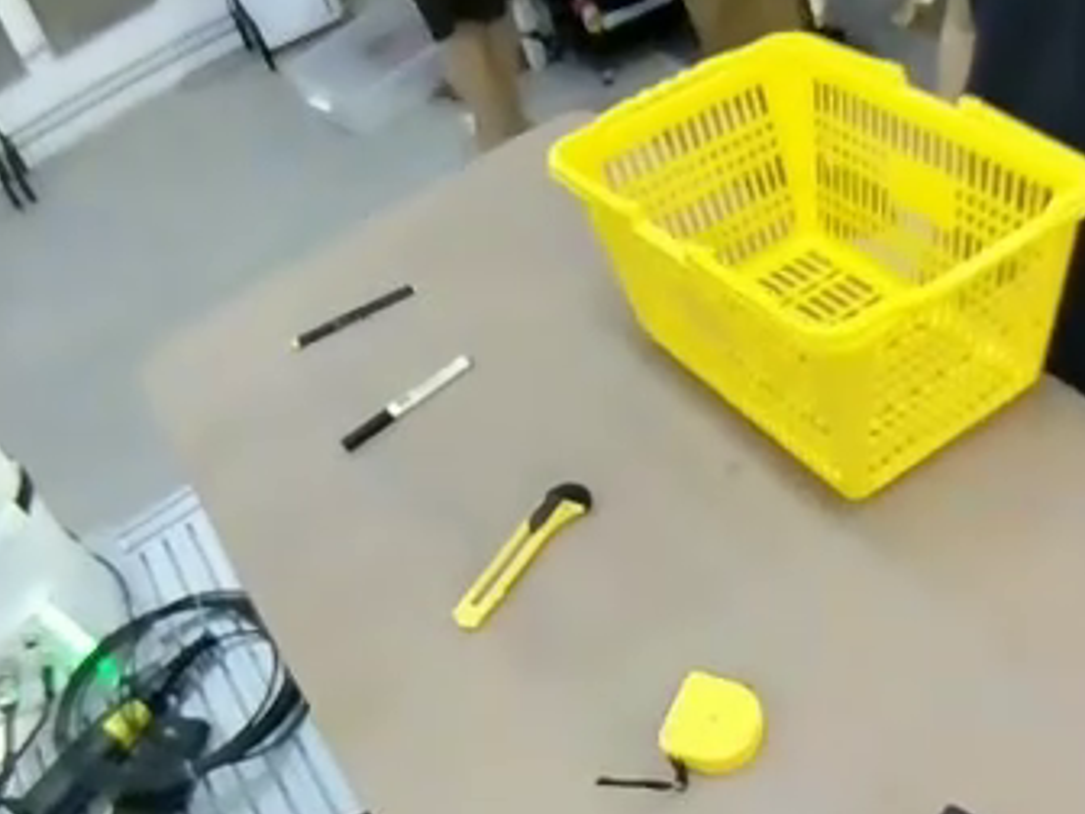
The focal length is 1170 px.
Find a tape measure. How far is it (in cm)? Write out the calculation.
Location: (715, 721)
Endpoints: (658, 790), (745, 687)
Apparent size = √((745 - 658)² + (790 - 687)²) = 135 px
Physical size ≈ 8.4 cm
Depth = focal length × physical size / apparent size = 1170 × 8.4 / 135 = 72.8 cm
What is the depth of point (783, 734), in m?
0.714
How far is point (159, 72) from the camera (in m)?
4.064
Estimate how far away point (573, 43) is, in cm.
326.2
